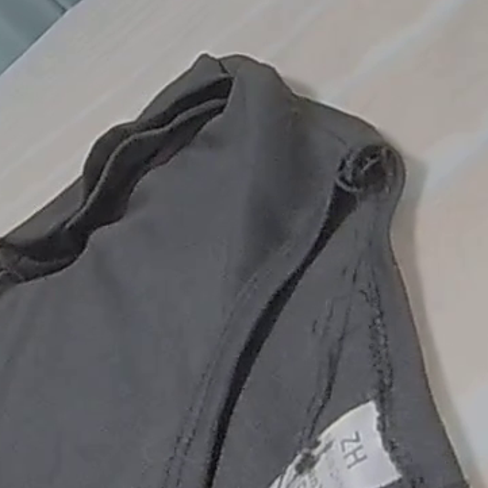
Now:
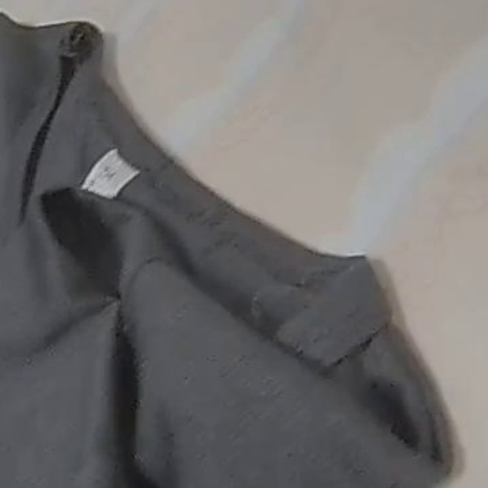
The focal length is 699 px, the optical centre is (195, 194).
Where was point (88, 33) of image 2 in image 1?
[383, 156]
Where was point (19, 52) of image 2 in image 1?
[285, 139]
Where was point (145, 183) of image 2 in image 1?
out of view
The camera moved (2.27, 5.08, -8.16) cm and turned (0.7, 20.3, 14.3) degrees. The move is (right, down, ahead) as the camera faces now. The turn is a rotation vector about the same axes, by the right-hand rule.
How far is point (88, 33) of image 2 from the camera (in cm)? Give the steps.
In image 1: (383, 156)
Lens distortion: small
Without the rotation = (383, 156) rotated by (-0.7, -20.3, -14.3) degrees = (120, 152)
Parallax in y = 152 - 33 = 119 px
Pixels from centre = 152 - 194 = -42 px
Depth = (focal length * move down - pixels from centre * move ahead) / parallax = (699 * 5.08 - (-42) * (-8.16)) / 119 = (3550.92 - 342.72) / 119 = 3208.2 / 119 = 27.0 cm
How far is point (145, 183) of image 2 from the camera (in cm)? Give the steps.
In image 1: out of view, so can't triangulate
Estimated depth ≈ 19.8 cm
